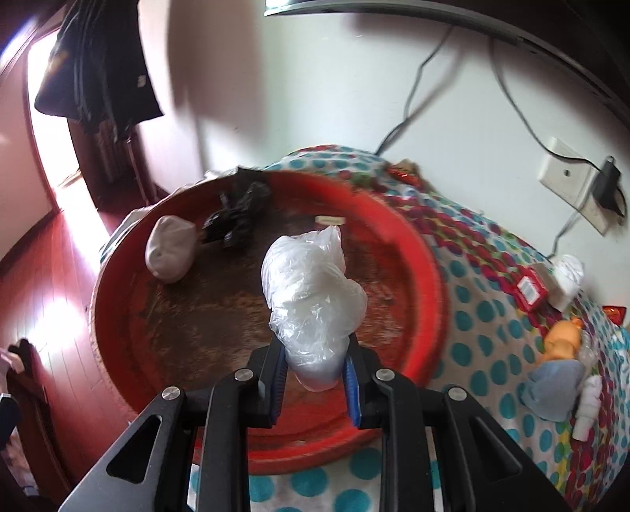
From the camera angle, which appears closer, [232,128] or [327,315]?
[327,315]

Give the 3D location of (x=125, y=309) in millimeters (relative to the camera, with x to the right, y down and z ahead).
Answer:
(-188, 42, 185)

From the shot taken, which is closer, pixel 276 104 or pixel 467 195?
pixel 467 195

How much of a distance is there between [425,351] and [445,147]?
35.9 cm

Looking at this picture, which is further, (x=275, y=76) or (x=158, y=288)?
(x=275, y=76)

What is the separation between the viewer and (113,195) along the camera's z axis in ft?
4.99

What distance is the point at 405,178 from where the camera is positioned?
397 mm

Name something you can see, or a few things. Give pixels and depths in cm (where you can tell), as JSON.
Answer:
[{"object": "small white bottle", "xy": [587, 406]}, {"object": "red box", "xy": [530, 288]}, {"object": "round red tray", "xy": [429, 284], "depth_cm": 20.0}, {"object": "crumpled clear plastic bag", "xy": [311, 288]}, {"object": "white roll", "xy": [567, 280]}]

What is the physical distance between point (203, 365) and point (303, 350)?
11.5 centimetres

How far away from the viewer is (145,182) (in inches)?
33.41

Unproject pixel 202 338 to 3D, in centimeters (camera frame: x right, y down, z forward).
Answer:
(-9.3, 6.0, 18.3)

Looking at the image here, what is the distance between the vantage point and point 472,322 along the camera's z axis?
0.21 m

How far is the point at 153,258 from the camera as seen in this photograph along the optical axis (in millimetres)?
185

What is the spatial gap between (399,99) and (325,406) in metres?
0.46

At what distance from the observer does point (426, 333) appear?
169 millimetres

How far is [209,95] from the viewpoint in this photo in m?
0.60

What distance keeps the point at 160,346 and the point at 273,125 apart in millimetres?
573

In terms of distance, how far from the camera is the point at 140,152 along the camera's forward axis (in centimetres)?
74.8
